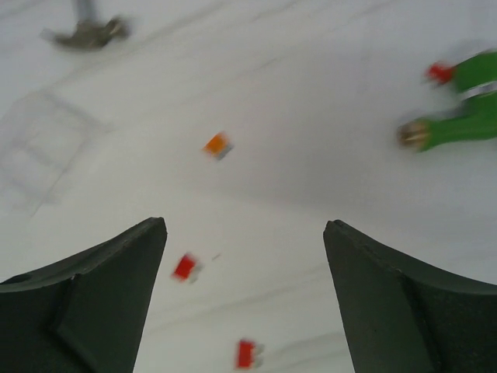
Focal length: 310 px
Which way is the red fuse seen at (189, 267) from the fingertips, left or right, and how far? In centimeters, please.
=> 4.5 centimetres left
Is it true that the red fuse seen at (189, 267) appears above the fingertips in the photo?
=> no
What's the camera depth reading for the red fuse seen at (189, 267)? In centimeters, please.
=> 25.2 centimetres
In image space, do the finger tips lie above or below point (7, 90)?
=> below
